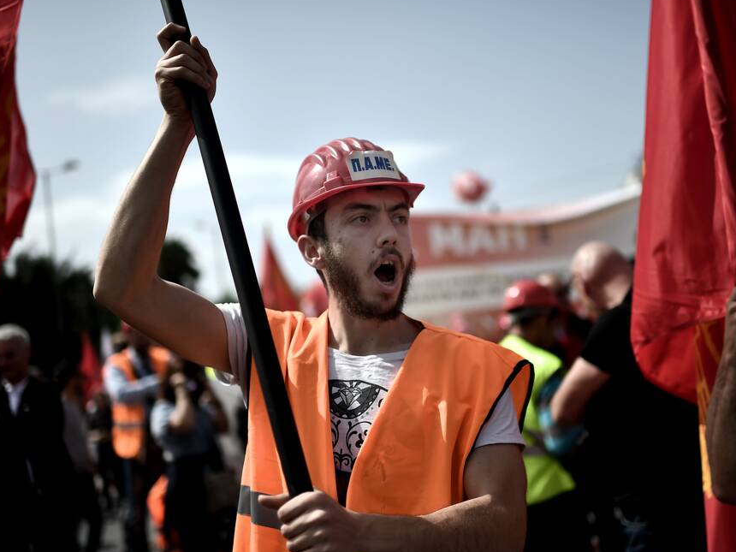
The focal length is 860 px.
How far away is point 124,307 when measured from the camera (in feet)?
6.95

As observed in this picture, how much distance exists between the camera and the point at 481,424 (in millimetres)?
2097

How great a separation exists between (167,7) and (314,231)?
0.82 metres

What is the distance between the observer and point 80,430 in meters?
7.24

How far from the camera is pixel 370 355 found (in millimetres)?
2349

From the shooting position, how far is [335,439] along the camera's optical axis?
2190 mm

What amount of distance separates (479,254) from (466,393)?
1266cm

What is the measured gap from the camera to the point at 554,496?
4.69 m

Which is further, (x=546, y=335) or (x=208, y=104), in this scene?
(x=546, y=335)

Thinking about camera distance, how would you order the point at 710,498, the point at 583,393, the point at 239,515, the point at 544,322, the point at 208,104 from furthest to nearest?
1. the point at 544,322
2. the point at 583,393
3. the point at 710,498
4. the point at 239,515
5. the point at 208,104

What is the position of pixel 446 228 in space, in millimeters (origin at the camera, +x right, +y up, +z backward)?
(1350, 825, -14788)

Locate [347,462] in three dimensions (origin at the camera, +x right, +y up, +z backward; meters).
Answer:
(-0.05, -0.47, -2.16)

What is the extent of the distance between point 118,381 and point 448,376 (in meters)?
6.79

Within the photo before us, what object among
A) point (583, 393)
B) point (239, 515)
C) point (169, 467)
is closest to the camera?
point (239, 515)

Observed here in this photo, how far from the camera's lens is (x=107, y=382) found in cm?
852

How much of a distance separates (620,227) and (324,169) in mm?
11892

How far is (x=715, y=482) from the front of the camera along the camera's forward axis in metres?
2.35

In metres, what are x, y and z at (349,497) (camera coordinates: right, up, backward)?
(-0.04, -0.52, -2.02)

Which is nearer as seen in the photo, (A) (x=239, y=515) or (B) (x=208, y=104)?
(B) (x=208, y=104)

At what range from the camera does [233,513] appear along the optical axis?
6.82 m

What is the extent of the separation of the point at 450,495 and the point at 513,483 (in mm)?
156

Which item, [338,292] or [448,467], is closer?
[448,467]

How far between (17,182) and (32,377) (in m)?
1.94
